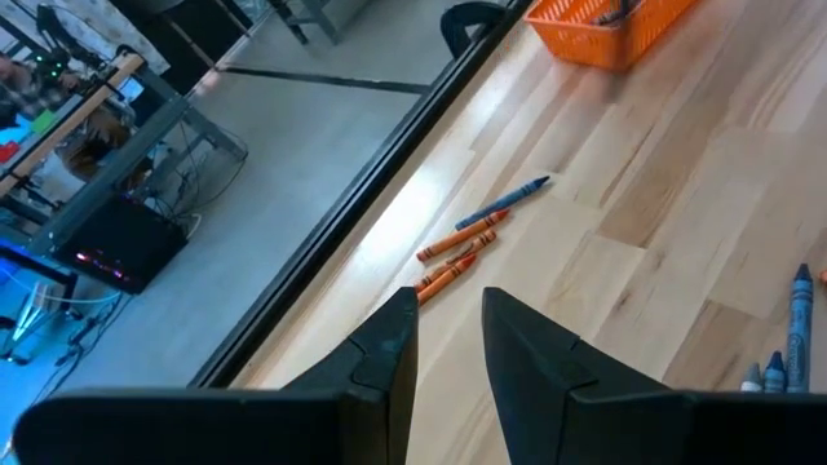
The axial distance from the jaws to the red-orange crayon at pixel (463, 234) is 25 centimeters.
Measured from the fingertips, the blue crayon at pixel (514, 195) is 27 centimeters away.
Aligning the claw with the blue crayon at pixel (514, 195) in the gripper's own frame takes 7 centimeters to the right and 4 centimeters down.
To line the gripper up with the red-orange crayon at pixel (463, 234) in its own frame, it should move 3 centimeters to the right and 7 centimeters down.
